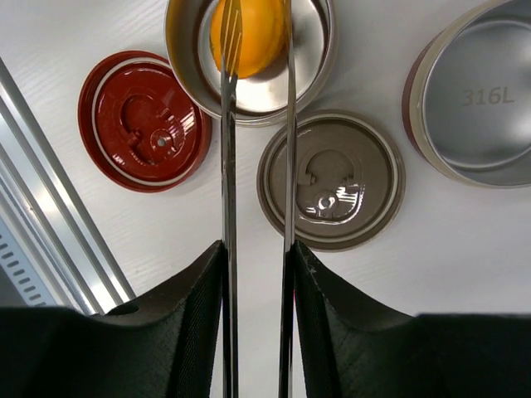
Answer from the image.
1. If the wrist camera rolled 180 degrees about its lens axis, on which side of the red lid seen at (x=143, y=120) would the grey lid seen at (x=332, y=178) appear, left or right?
left
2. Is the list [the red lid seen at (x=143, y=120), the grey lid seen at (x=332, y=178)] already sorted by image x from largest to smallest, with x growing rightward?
no
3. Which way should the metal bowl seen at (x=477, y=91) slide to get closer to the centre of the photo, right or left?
left
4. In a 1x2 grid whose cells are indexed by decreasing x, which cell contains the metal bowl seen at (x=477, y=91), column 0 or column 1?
column 0
